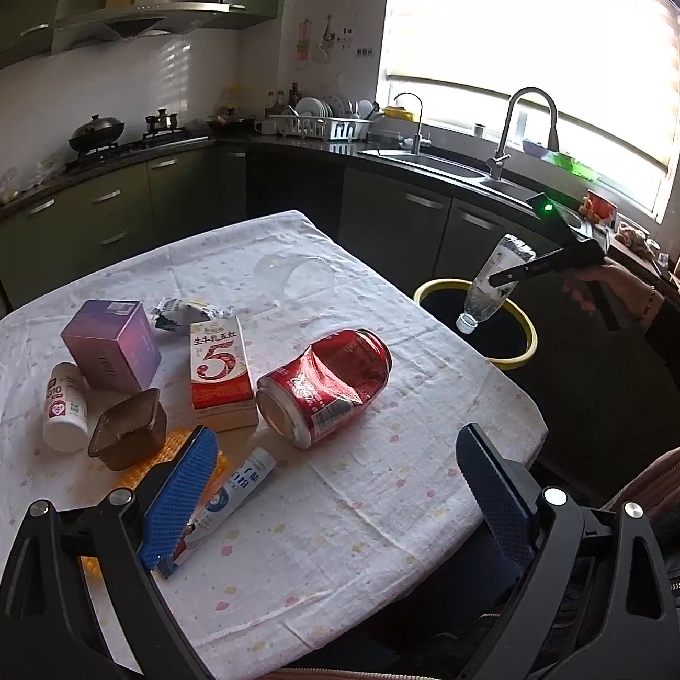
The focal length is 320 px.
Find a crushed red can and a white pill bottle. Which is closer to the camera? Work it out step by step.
Crushed red can: at (326, 384), depth ≈ 24.6 cm
White pill bottle: at (64, 408), depth ≈ 20.4 cm
Depths: 20.4 < 24.6
Answer: white pill bottle
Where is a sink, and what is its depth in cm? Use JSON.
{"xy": [441, 162], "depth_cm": 109.0}
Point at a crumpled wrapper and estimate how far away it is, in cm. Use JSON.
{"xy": [182, 314], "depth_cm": 33.0}
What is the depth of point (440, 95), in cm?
110.7
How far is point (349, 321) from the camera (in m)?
0.392
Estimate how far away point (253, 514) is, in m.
0.212
